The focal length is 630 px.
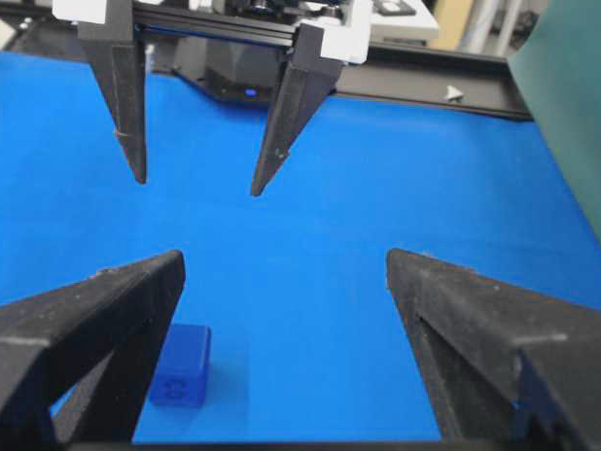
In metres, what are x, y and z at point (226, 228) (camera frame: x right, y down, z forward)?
(-0.066, 0.003, 0.562)

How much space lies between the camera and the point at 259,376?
17.45 inches

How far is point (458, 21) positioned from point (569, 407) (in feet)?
7.86

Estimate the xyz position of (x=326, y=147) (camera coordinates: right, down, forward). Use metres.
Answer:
(0.028, -0.085, 0.685)

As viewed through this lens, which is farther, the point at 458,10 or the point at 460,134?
the point at 458,10

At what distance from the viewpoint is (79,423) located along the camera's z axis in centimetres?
11.6

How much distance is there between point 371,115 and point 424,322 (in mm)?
632

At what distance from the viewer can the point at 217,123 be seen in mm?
693

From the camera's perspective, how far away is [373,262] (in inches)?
22.07

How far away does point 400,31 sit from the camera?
110.2cm

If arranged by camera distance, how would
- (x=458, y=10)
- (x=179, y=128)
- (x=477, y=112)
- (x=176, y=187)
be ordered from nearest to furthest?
(x=176, y=187) < (x=179, y=128) < (x=477, y=112) < (x=458, y=10)

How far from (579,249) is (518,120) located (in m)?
0.24

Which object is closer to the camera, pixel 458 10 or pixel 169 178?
pixel 169 178

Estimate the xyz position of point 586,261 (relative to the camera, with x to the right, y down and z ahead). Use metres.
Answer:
(0.273, 0.035, 0.604)

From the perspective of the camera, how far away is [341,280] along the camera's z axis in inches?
21.12

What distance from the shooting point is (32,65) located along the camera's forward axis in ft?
2.33

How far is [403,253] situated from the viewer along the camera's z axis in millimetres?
145

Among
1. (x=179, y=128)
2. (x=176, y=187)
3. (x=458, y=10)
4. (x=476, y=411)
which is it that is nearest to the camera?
(x=476, y=411)

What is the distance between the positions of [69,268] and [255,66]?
344mm

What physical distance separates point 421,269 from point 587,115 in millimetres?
651

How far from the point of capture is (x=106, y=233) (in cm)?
52.7

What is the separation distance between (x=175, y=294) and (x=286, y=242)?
412mm

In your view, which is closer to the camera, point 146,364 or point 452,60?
point 146,364
